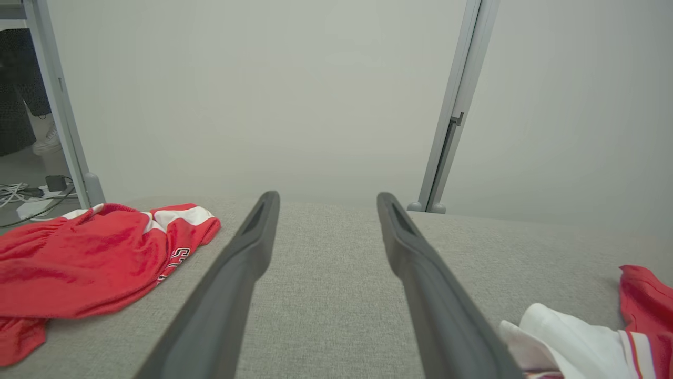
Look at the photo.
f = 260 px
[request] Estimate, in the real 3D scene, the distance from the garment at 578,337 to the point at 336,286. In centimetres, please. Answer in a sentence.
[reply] The estimated distance from the point at 336,286 to the garment at 578,337 is 20.7 cm.
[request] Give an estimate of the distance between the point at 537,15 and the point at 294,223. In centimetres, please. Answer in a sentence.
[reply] Taking depth into account, the point at 537,15 and the point at 294,223 are 68.6 cm apart.
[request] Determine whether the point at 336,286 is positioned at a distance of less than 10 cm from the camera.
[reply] no
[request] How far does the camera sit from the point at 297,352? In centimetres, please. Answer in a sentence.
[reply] The camera sees the point at 297,352 at a depth of 20.8 cm.
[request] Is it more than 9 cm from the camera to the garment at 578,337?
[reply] yes
